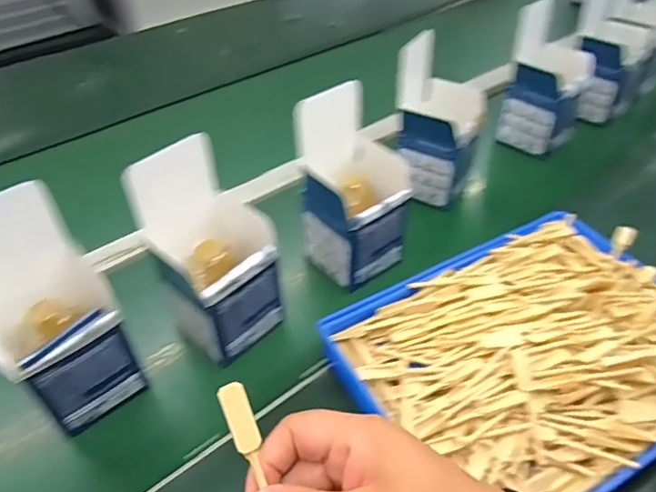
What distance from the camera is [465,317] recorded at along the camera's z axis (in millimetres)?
470

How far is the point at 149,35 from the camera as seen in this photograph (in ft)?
3.274

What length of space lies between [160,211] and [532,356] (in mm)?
334

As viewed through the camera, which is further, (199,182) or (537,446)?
(199,182)

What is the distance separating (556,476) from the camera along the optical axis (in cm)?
36.8

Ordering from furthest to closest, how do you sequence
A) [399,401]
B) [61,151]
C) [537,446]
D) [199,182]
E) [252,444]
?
[61,151] → [199,182] → [399,401] → [537,446] → [252,444]

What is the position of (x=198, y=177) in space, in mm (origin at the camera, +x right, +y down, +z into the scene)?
(-114, -59, 455)

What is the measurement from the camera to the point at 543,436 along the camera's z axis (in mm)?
387

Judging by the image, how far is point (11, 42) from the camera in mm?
1732

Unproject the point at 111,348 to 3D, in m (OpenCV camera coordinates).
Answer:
(-0.175, 0.084, 0.410)

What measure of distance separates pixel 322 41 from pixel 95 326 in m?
0.783

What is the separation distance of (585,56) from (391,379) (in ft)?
1.767

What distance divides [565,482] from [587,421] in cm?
5.2

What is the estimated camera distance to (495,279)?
19.65 inches

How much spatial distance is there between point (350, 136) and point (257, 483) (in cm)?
36.0

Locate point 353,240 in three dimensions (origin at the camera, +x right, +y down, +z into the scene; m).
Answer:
(0.025, -0.004, 0.495)

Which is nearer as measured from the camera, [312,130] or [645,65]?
[312,130]

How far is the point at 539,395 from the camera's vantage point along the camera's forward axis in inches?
15.87

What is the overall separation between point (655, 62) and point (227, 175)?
77.6cm

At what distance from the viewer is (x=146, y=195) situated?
0.418m

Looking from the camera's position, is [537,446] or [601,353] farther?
[601,353]

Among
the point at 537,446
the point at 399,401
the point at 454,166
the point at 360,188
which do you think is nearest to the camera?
the point at 537,446

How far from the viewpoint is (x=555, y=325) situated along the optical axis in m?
0.448
